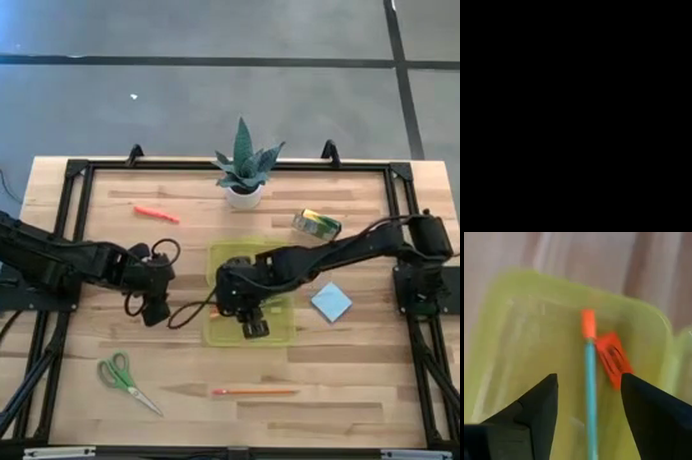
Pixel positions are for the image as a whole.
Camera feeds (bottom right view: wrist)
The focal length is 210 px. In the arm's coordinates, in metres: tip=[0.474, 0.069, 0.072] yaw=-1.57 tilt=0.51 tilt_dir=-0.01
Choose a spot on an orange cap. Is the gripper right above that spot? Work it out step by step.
Orange cap: pixel (589, 324)
Where the gripper would land: (582, 380)
Error right in the image ≈ 0.005 m
Error up in the image ≈ 0.048 m
Image right, in the arm's axes = (cos(yaw), sin(yaw)) = (cos(-1.57), sin(-1.57)) = (0.001, -1.000)
Image up, in the arm's axes = (-sin(yaw), cos(yaw)) = (1.000, 0.001)
Move = error right × image right + error up × image up = 0.005 × (0.001, -1.000) + 0.048 × (1.000, 0.001) = (0.048, -0.005) m
New position = tip + move = (0.474, 0.069) + (0.048, -0.005) = (0.522, 0.064) m
Distance to move = √(0.048² + (-0.005)²) = 0.048 m
Lined up (within 0.02 m)? 0.048 ≥ 0.02, so no
